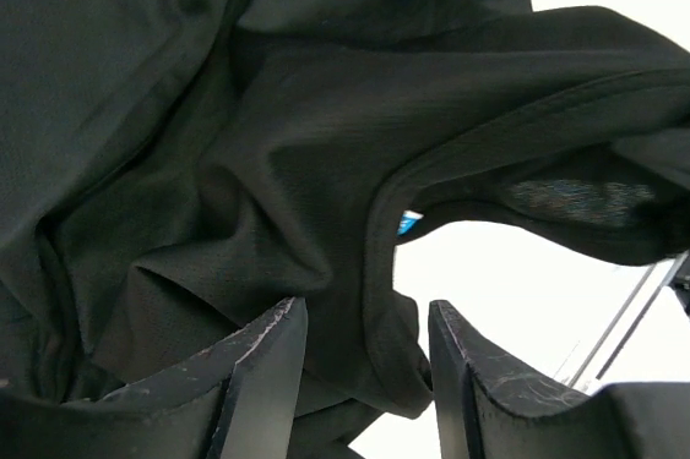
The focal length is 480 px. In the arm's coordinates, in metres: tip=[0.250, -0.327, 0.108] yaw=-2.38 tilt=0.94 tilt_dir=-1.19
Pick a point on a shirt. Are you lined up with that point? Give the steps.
Shirt: at (246, 178)
Going straight down, the gripper lands at: (353, 305)
Error right in the image ≈ -0.036 m
Error up in the image ≈ 0.038 m
Image right, in the arm's axes = (cos(yaw), sin(yaw)) = (cos(-2.38), sin(-2.38)) = (-0.724, -0.690)
Image up, in the arm's axes = (-sin(yaw), cos(yaw)) = (0.690, -0.724)
Move = error right · image right + error up · image up = -0.036 · (-0.724, -0.690) + 0.038 · (0.690, -0.724) = (0.052, -0.003) m
Target = tip + move = (0.250, -0.327) + (0.052, -0.003) = (0.302, -0.330) m
Distance to move = √(0.052² + (-0.003)²) = 0.052 m
Lined up (within 0.02 m)? 0.052 ≥ 0.02, so no
